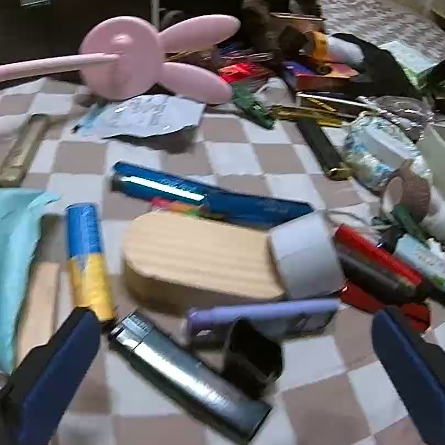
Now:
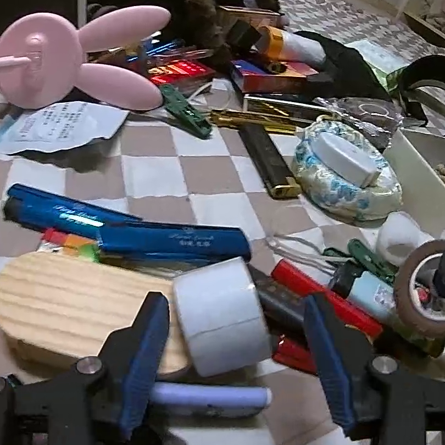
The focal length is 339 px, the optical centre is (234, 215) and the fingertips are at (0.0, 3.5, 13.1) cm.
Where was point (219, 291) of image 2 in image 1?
[306, 237]
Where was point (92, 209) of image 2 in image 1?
[189, 182]
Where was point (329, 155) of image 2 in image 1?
[373, 145]
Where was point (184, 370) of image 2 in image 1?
[281, 295]
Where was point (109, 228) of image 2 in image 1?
[208, 196]
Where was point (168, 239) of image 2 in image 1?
[255, 206]
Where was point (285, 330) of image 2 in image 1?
[347, 276]
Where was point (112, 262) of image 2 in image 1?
[217, 219]
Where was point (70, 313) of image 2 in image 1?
[191, 256]
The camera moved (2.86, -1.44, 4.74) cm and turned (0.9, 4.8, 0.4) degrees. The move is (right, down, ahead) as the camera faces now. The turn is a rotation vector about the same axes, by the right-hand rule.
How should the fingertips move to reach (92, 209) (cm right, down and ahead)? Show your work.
Match in image 1: (189, 182)
Lens distortion: too large to triangulate
Estimated depth ≈ 16.9 cm
Right of the camera ≈ -7.5 cm
Down from the camera ≈ -0.3 cm
From the fingertips = (right, down, depth) − fingertips = (-7.5, -0.3, 16.9) − (0.0, 3.5, 13.1) = (-7.5, -3.8, 3.8) cm
If I closed now, would that point be between the fingertips? no
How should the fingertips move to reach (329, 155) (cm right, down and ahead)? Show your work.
Match in image 1: (373, 145)
Lens distortion: too large to triangulate
Estimated depth ≈ 22.9 cm
Right of the camera ≈ 6.7 cm
Down from the camera ≈ -4.2 cm
From the fingertips = (right, down, depth) − fingertips = (6.7, -4.2, 22.9) − (0.0, 3.5, 13.1) = (6.7, -7.7, 9.8) cm
If I closed now, would that point be between the fingertips? no
